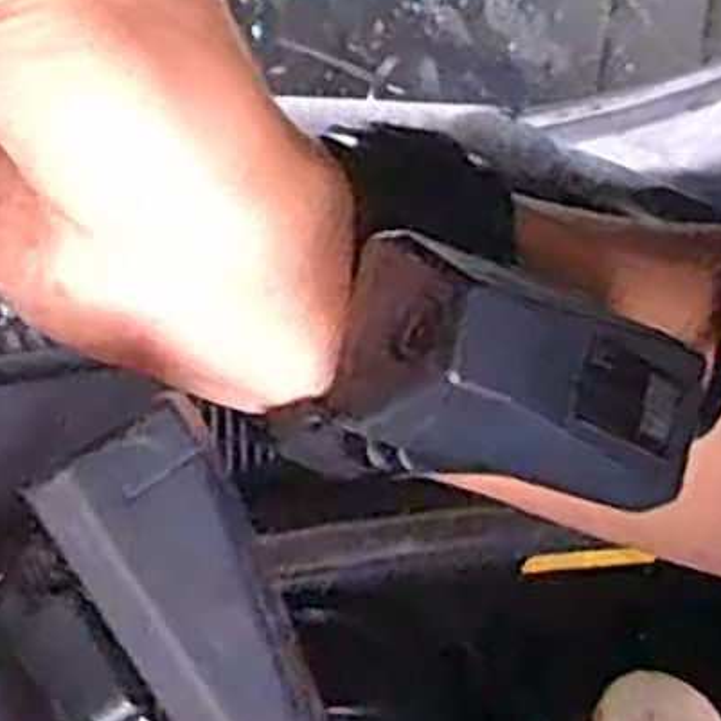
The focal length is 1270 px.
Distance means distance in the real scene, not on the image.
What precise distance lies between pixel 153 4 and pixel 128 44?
1.2cm

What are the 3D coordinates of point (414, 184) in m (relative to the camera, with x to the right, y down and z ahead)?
(0.010, -0.034, 0.254)

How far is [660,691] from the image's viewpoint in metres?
0.502

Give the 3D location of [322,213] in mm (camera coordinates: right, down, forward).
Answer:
(-7, -27, 239)

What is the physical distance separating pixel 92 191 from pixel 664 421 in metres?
0.108

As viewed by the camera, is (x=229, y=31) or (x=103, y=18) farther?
(x=229, y=31)

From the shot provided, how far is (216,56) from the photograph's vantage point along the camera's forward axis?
9.15 inches

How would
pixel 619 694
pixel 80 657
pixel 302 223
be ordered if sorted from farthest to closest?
pixel 619 694 → pixel 302 223 → pixel 80 657

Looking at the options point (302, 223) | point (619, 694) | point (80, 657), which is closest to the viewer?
point (80, 657)

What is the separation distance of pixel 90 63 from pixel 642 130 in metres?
0.385

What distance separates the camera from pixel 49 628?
21.4cm

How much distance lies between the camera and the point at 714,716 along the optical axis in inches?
19.61

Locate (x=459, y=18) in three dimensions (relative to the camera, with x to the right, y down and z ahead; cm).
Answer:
(3.9, -13.8, 52.7)

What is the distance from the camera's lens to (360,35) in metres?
0.495

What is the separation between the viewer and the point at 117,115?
0.723 ft

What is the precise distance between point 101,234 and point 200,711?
3.38 inches

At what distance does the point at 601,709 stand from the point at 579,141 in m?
0.228

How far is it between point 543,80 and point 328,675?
0.258m

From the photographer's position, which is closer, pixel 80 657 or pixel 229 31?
pixel 80 657

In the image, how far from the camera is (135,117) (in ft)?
0.727

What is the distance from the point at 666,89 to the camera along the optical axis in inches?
22.30

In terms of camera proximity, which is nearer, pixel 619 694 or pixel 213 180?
pixel 213 180

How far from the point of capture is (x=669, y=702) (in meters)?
0.500
